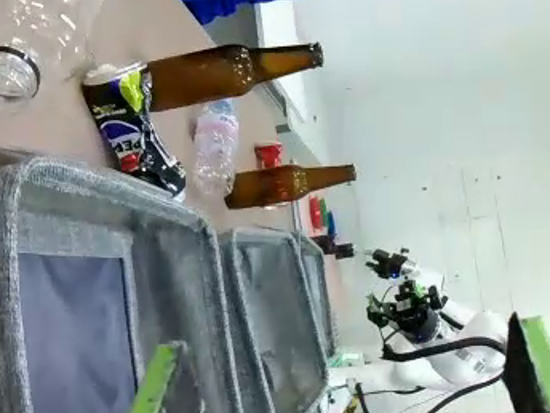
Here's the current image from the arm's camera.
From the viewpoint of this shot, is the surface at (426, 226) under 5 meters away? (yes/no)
Yes.
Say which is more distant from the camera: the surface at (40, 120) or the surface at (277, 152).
The surface at (277, 152).
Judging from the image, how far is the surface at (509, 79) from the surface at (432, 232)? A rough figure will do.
Around 1.1 meters.
